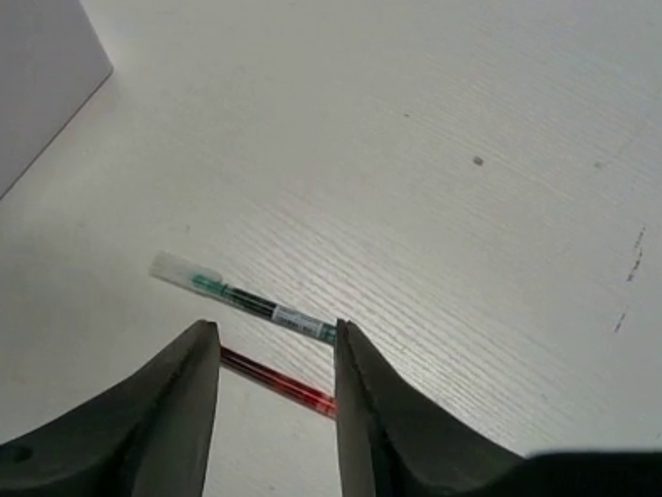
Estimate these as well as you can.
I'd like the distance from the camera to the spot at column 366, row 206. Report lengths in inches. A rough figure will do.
16 inches
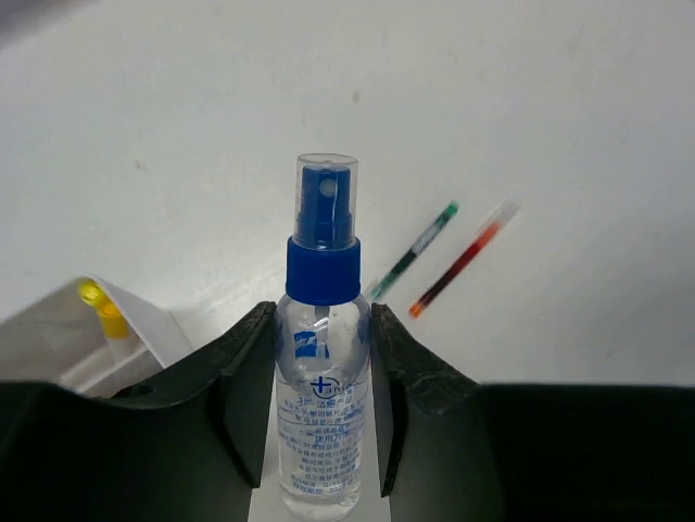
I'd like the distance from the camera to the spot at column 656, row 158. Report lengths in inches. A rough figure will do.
16 inches
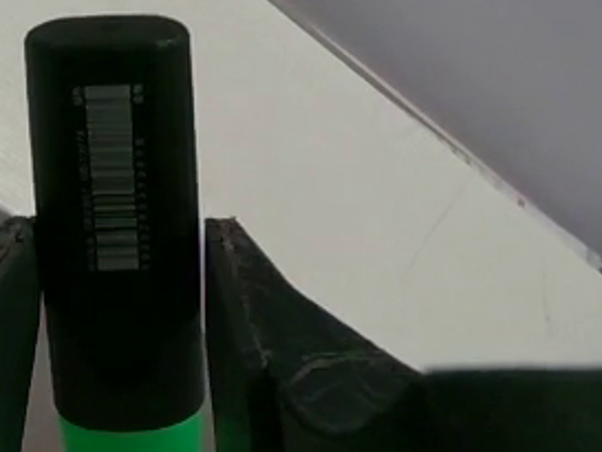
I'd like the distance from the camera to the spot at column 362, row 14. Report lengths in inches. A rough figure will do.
21 inches
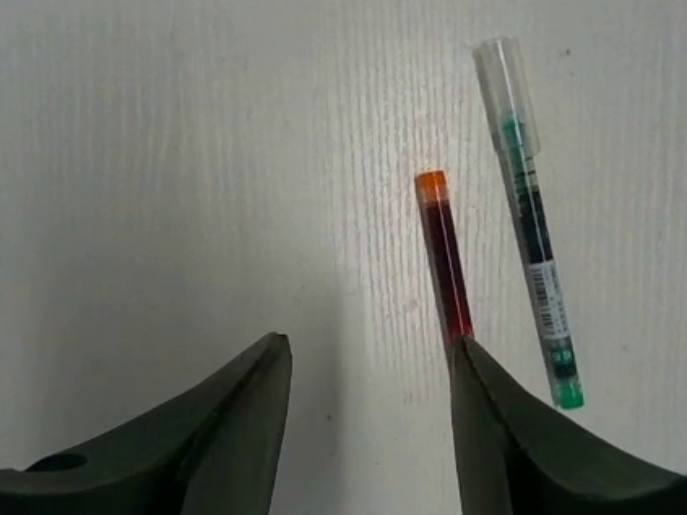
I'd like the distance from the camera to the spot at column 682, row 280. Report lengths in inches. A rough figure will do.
10 inches
